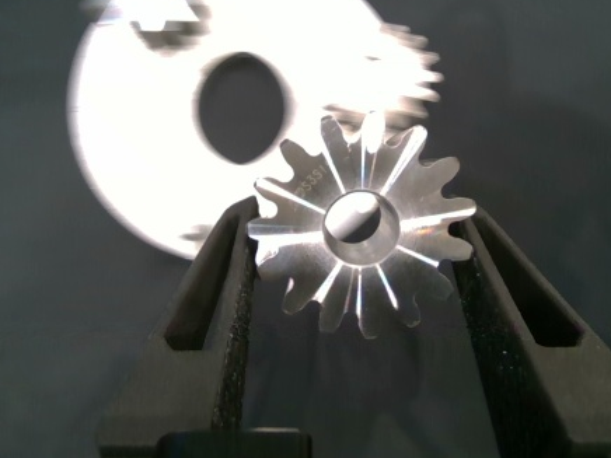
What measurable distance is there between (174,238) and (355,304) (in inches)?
4.73

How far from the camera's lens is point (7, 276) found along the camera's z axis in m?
0.21

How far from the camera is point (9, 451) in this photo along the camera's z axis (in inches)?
8.34

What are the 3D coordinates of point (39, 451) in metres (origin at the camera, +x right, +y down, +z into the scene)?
(-0.125, 0.105, 0.212)

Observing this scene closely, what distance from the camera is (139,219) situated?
20.4 cm

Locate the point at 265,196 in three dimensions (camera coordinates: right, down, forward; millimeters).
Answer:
(-9, -7, 99)

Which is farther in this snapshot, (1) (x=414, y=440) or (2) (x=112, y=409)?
(1) (x=414, y=440)

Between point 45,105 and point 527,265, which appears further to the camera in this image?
point 45,105

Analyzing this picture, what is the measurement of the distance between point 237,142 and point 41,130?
3.54 inches

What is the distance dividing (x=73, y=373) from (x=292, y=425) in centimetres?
10.5

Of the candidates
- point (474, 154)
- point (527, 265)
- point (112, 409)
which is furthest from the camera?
point (474, 154)

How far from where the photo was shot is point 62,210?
209mm

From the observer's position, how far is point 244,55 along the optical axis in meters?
0.20

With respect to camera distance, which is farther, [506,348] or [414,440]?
[414,440]

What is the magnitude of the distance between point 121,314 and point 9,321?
0.172 feet

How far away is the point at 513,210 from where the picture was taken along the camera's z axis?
8.00 inches

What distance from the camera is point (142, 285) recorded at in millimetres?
210

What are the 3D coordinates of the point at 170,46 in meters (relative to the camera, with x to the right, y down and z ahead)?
(-0.060, -0.080, 0.201)

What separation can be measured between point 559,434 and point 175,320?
63mm

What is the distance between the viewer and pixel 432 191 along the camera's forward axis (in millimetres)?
99

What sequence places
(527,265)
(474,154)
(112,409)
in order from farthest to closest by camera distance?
(474,154)
(527,265)
(112,409)

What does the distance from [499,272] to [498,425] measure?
3.0cm

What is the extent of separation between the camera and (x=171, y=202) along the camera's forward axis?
205 millimetres
